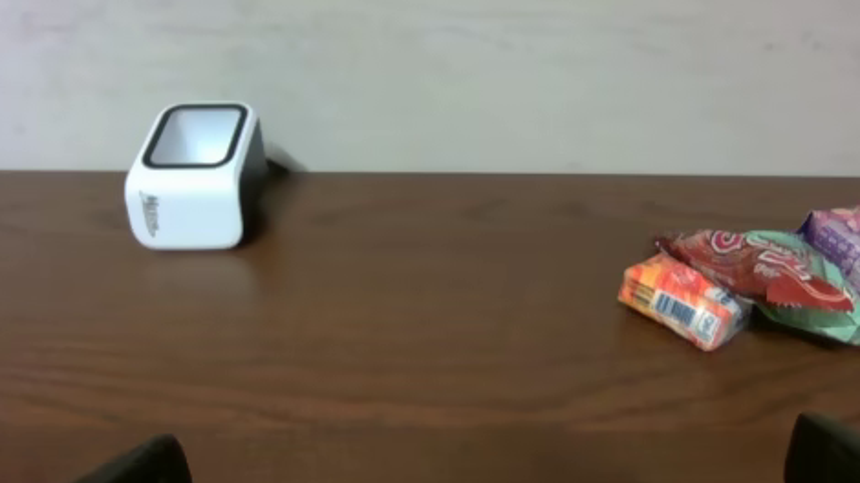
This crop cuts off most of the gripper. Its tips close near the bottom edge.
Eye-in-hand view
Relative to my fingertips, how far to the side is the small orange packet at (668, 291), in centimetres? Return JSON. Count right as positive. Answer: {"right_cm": 12.5}
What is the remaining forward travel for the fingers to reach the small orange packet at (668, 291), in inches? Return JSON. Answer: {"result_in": 10.8}
